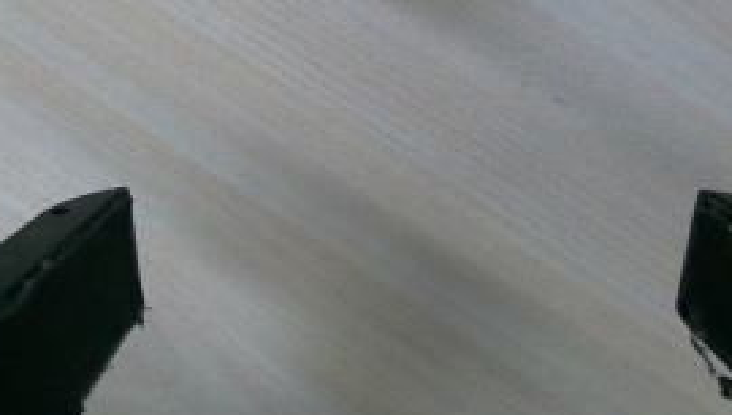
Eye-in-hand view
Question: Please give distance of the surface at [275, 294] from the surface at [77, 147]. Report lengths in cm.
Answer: 6.3

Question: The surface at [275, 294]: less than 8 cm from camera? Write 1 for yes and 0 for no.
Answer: 0

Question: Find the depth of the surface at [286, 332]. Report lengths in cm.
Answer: 14.9

